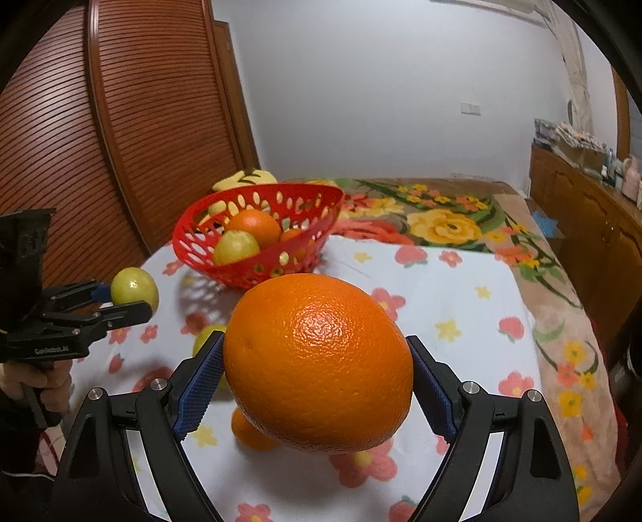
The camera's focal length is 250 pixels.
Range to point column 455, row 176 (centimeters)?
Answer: Around 174.6 centimeters.
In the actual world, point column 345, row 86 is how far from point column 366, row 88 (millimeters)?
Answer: Around 169 millimeters, point to point.
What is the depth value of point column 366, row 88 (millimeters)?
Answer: Point column 366, row 88 sits about 1548 millimeters away.
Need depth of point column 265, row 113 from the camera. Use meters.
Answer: 1.928 meters or so.
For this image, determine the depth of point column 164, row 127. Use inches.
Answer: Roughly 30.0 inches from the viewpoint.
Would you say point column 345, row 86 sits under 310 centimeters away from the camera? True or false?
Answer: True
